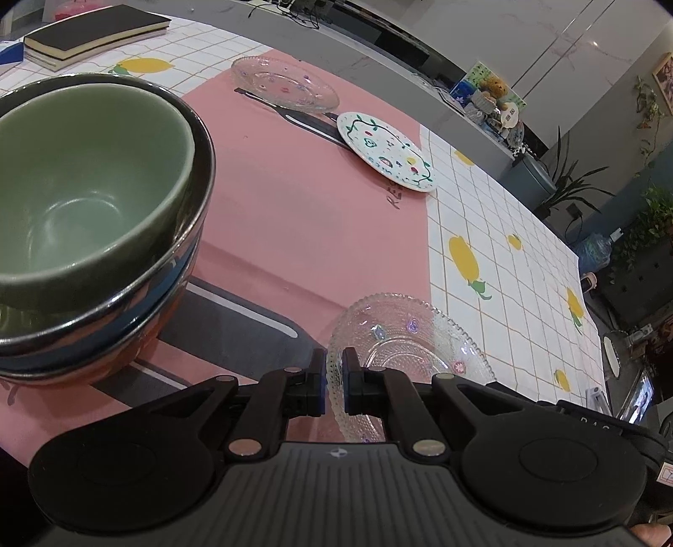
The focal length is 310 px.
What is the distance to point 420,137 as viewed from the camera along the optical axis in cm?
47.1

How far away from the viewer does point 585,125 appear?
1305 millimetres

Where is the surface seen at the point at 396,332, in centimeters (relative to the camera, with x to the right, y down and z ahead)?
(3.7, 3.2, 19.1)

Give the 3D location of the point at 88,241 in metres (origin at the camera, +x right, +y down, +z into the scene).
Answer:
(-0.104, -0.017, 0.101)

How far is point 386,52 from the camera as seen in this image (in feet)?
4.328

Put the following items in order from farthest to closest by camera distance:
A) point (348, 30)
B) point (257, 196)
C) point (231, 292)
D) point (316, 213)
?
point (348, 30) → point (316, 213) → point (257, 196) → point (231, 292)

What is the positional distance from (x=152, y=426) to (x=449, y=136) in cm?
165.6

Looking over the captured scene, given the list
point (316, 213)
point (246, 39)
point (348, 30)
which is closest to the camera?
point (316, 213)

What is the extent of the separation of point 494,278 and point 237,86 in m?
0.380

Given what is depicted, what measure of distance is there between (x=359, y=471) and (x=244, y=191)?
0.213 metres

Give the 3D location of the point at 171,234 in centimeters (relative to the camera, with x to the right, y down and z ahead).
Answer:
(-4.6, -1.3, 7.7)

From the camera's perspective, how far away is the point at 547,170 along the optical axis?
150.7 cm

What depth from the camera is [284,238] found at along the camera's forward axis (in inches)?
8.60

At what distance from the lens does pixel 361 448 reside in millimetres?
60

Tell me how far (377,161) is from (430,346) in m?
0.225

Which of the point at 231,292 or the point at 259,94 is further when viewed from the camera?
the point at 259,94

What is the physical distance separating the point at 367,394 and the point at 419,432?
3.5 centimetres

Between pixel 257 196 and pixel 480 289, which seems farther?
pixel 480 289

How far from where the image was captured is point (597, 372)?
410mm

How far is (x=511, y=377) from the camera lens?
0.867 ft

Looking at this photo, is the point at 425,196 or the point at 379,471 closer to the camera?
the point at 379,471

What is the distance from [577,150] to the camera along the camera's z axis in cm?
143.5

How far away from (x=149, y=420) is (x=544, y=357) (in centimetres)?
40.3
